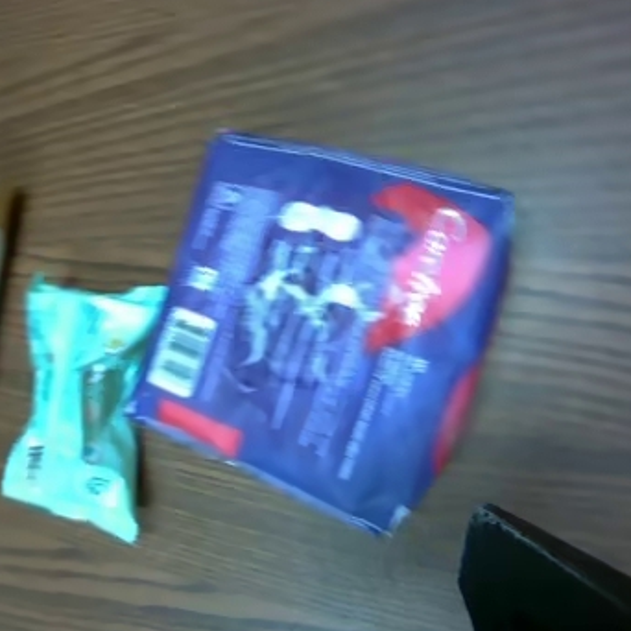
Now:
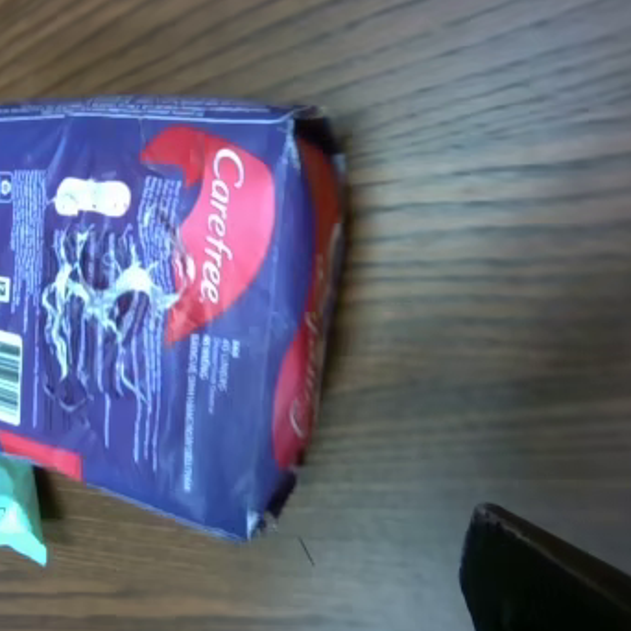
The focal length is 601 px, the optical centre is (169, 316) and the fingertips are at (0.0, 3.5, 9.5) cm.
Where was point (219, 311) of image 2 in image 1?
[415, 333]
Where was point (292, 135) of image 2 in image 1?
[511, 211]
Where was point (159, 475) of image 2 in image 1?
[320, 461]
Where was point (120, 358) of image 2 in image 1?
[321, 354]
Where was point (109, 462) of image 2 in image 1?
[272, 443]
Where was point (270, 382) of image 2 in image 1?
[445, 399]
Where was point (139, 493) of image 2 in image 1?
[292, 476]
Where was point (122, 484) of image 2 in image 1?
[278, 465]
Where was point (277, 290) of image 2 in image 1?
[471, 327]
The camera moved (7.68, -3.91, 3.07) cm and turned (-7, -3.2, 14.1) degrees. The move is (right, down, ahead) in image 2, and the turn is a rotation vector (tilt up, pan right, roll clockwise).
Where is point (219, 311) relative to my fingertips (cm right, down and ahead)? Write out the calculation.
Same point in image 1: (415, 333)
Lens distortion: small
Corrected for the turn = (415, 333) rotated by (7, 3.2, -14.1) degrees = (445, 193)
Shift in x = 445 − 219 = 226 px
Pixels from centre = 445 − 169 = 276 px
Depth = (focal length × move right − pixels from centre × move ahead) ÷ shift = (601 × 7.68 − 276 × 3.07) ÷ 226 = (4615.68 − 847.32) ÷ 226 = 3768.36 ÷ 226 = 16.7 cm
Right of the camera = (x − centre x) × depth ÷ focal length = (219 − 169) × 16.7 ÷ 601 = 1.4 cm
Down from the camera = (y − centre y) × depth ÷ focal length = (311 − 316) × 16.7 ÷ 601 = -0.1 cm
Offset = (right, down, depth) − fingertips = (1.4, -0.1, 16.7) − (0.0, 3.5, 9.5) = (1.4, -3.6, 7.2) cm
If I closed now, would that point be between the fingertips? no
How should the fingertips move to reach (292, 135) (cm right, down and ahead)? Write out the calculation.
Same point in image 1: (511, 211)
Lens distortion: small
Corrected for the turn = (511, 211) rotated by (7, 3.2, -14.1) degrees = (523, 37)
Shift in x = 523 − 292 = 231 px
Pixels from centre = 523 − 169 = 354 px
Depth = (focal length × move right − pixels from centre × move ahead) ÷ shift = (601 × 7.68 − 354 × 3.07) ÷ 231 = (4615.68 − 1086.78) ÷ 231 = 3528.9 ÷ 231 = 15.3 cm
Right of the camera = (x − centre x) × depth ÷ focal length = (292 − 169) × 15.3 ÷ 601 = 3.1 cm
Down from the camera = (y − centre y) × depth ÷ focal length = (135 − 316) × 15.3 ÷ 601 = -4.6 cm
Offset = (right, down, depth) − fingertips = (3.1, -4.6, 15.3) − (0.0, 3.5, 9.5) = (3.1, -8.1, 5.8) cm
If I closed now, would that point be between the fingertips? no
